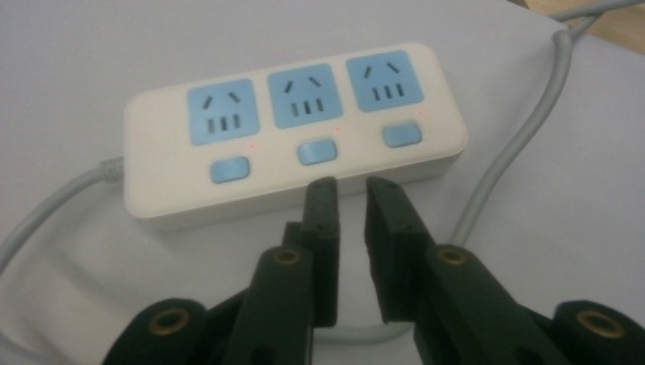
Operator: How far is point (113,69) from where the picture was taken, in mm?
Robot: roughly 213 mm
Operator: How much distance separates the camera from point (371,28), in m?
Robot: roughly 0.223 m
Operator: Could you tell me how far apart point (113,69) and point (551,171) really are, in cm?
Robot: roughly 27.5 cm
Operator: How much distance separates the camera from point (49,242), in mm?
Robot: roughly 174 mm
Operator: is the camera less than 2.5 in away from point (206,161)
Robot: no
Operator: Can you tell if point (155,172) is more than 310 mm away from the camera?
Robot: no
